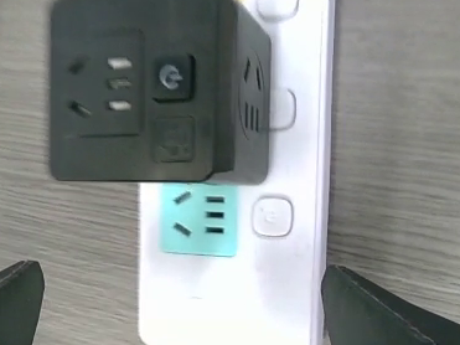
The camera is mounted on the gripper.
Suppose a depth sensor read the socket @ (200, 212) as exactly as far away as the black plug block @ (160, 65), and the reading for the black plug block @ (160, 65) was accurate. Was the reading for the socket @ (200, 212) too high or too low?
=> Too low
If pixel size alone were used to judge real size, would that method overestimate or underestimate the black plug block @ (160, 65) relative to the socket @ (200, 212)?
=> Overestimate
